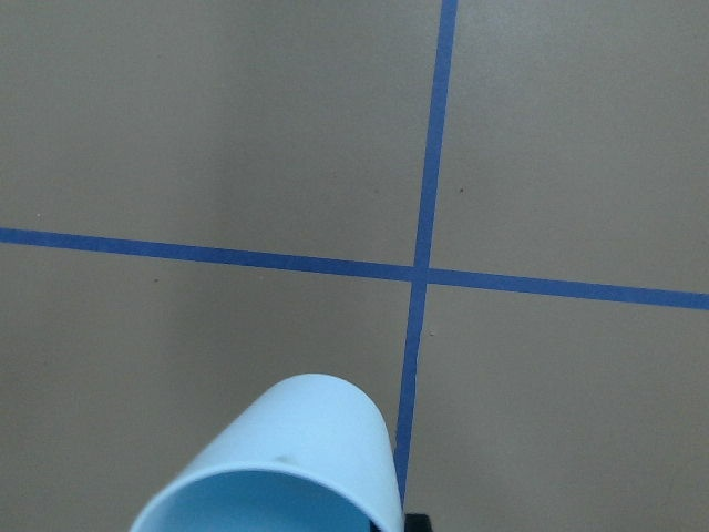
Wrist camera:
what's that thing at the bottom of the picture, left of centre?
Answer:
a light blue cup-like object
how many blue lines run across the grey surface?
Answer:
two
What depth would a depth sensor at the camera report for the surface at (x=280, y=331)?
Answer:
34.2 cm.
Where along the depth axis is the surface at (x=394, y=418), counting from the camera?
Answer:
33.8 cm.
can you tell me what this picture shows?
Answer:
a light blue, cup-shaped object is at the bottom of the view, over a plain grey surface with blue lines crossing on it.
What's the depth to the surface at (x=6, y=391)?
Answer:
35.5 cm.
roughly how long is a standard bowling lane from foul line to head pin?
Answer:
about 60 feet (18 metres)
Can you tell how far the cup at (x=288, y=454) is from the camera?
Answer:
12.5 cm.
